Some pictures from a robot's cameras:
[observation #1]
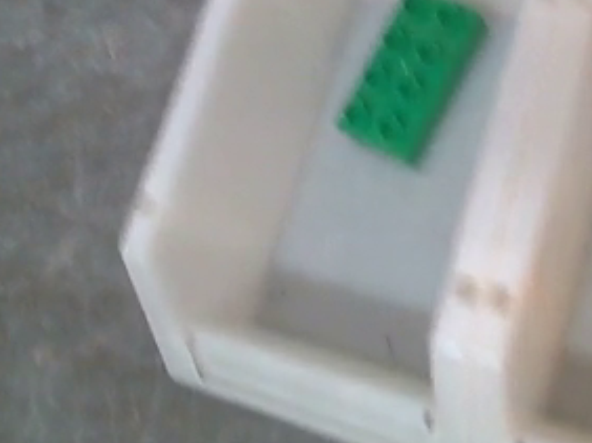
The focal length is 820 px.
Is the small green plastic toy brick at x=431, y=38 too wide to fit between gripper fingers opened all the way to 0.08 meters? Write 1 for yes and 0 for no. 0
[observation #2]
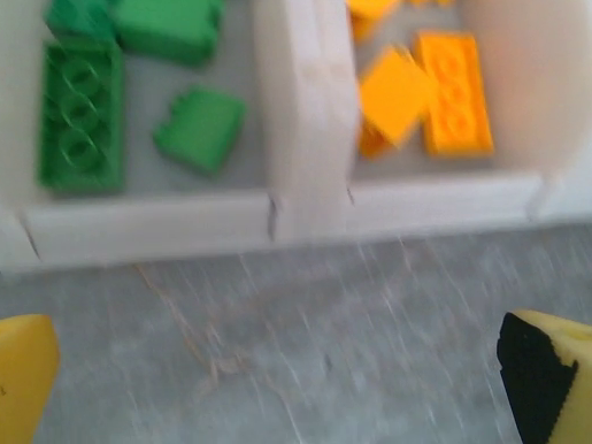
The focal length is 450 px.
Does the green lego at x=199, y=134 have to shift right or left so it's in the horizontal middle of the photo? right
